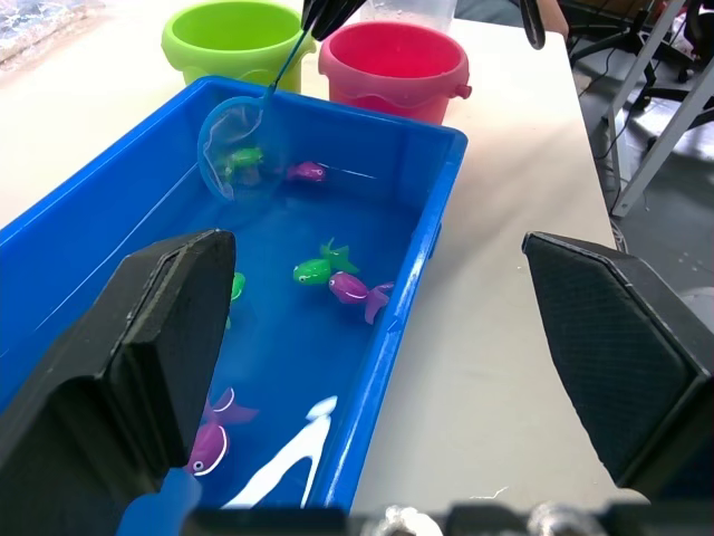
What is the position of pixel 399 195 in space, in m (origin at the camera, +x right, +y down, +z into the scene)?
(0.029, -0.049, 0.297)

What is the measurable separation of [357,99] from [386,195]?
67 millimetres

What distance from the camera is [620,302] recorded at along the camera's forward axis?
2.59 inches

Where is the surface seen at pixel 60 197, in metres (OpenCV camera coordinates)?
(-0.142, -0.034, 0.210)

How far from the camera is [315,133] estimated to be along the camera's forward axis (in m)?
0.29

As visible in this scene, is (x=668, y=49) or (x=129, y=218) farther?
(x=668, y=49)

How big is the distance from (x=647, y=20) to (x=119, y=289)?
7.916 feet

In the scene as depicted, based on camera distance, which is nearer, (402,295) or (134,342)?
(134,342)

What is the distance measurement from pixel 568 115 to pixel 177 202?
383 millimetres

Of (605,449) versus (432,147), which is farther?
(432,147)

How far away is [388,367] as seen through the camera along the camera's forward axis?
0.416 feet

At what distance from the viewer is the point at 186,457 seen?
69 mm

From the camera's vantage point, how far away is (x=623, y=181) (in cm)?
134.9

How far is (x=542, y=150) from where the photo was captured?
39.9 centimetres

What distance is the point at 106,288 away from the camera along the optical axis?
6.4 cm

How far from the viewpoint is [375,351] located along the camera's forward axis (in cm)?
12.9

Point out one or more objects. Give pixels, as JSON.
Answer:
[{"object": "pink plastic bucket", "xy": [391, 67]}, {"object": "lime green plastic bucket", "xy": [233, 39]}]

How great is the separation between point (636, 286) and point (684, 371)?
1.5cm
